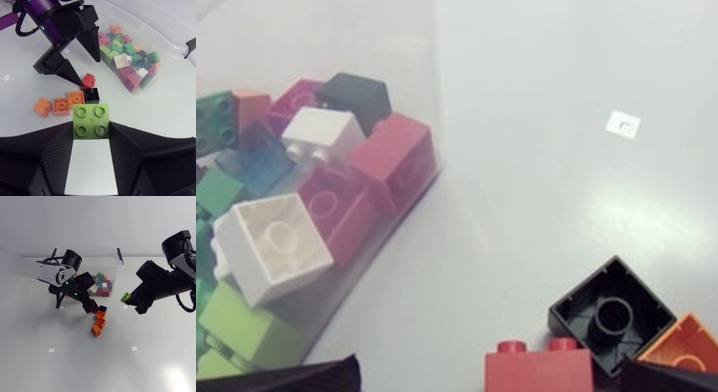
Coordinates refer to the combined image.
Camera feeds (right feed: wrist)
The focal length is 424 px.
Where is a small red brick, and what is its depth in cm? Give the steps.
Pixel: (537, 379)
Edge pixels: (485, 382), (592, 376)
Span in pixels = sqrt((592 - 485)**2 + (382 - 376)**2) = 107 px
Physical span ~ 3.1 cm
Distance from the camera = focal length * physical span / span in pixels = 424 * 3.1 / 107 = 12.3 cm
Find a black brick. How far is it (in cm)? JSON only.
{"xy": [613, 310], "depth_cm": 13.7}
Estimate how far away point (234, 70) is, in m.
0.069
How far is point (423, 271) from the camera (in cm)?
17.3
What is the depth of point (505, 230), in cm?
17.9
